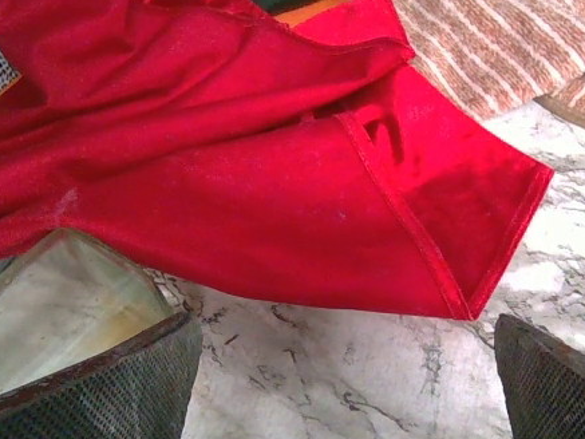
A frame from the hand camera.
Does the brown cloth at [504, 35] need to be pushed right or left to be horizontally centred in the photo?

left

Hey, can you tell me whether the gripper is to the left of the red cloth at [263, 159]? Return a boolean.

false

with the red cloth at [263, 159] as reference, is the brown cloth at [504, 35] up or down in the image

up

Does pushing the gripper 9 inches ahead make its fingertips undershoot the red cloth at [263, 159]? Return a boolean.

false

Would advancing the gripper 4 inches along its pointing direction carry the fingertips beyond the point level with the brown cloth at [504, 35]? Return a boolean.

false

